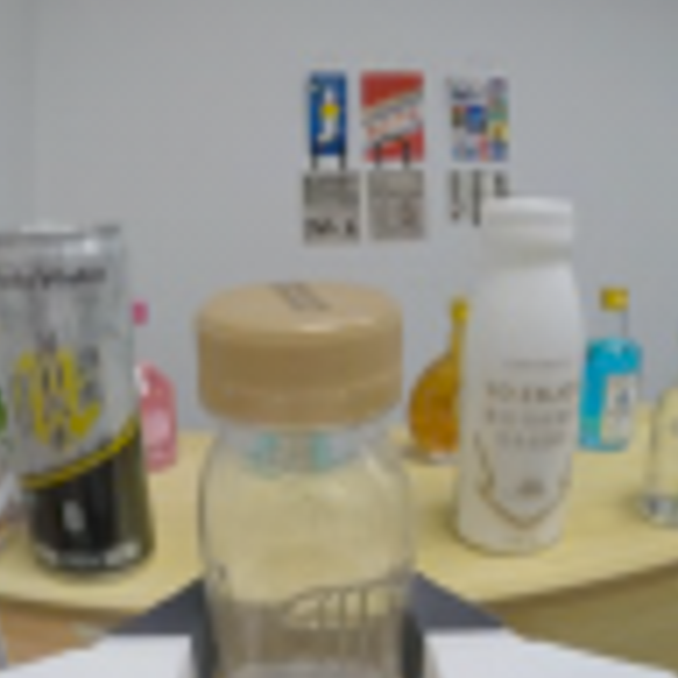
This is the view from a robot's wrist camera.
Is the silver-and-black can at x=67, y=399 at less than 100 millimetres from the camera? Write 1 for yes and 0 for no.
0

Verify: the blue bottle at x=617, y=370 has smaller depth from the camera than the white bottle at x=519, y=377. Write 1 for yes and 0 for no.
0

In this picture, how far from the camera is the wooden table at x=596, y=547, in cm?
Depth: 24.9 centimetres.

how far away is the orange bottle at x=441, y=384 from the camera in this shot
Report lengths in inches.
13.4 inches.

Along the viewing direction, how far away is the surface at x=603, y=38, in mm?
I'd say 1944 millimetres.

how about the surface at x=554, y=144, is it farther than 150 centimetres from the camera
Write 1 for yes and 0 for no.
1

